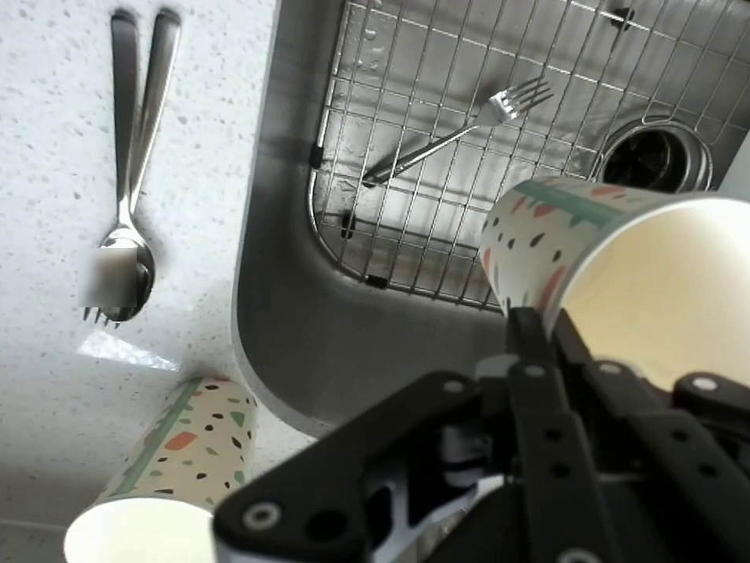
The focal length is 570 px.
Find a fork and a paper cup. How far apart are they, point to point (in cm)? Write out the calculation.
Fork: at (523, 96), depth ≈ 51.0 cm
Paper cup: at (679, 272), depth ≈ 20.4 cm
Offset across the image ≈ 16.3 cm
Depth offset = 51.0 - 20.4 = 30.6 cm
Total distance = √(offset across the image² + depth offset²) = √(16.3² + 30.6²) = 34.7 cm
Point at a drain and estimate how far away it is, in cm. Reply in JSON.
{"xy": [658, 157], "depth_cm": 59.7}
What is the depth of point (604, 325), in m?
0.22
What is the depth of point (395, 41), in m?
0.50
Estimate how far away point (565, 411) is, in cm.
10.5
